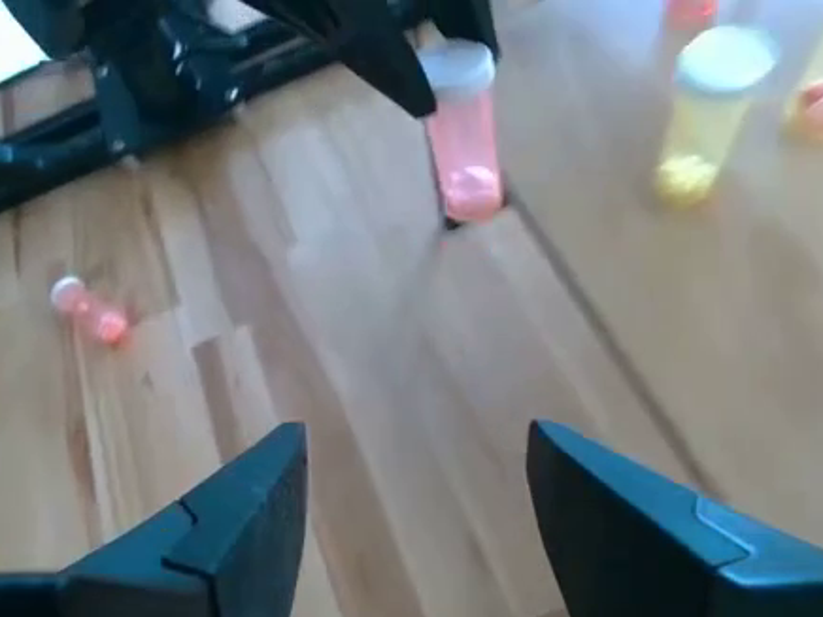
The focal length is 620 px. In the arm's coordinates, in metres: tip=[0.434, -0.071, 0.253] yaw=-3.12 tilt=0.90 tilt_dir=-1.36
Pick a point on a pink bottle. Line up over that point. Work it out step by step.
Pink bottle: at (465, 129)
Spot straight below the gripper: (498, 610)
Error right in the image ≈ 0.011 m (measured parallel to the ground, though from here the point appears left of the landing spot)
Error up in the image ≈ 0.137 m
Image right, in the arm's axes = (cos(yaw), sin(yaw)) = (cos(-3.12), sin(-3.12)) = (-1.000, -0.022)
Image up, in the arm's axes = (-sin(yaw), cos(yaw)) = (0.022, -1.000)
Move = error right · image right + error up · image up = 0.011 · (-1.000, -0.022) + 0.137 · (0.022, -1.000) = (-0.008, -0.137) m
New position = tip + move = (0.434, -0.071) + (-0.008, -0.137) = (0.426, -0.208) m
Distance to move = √((-0.008)² + (-0.137)²) = 0.137 m
Lined up before moving (within 0.02 m)? 0.137 ≥ 0.02, so no
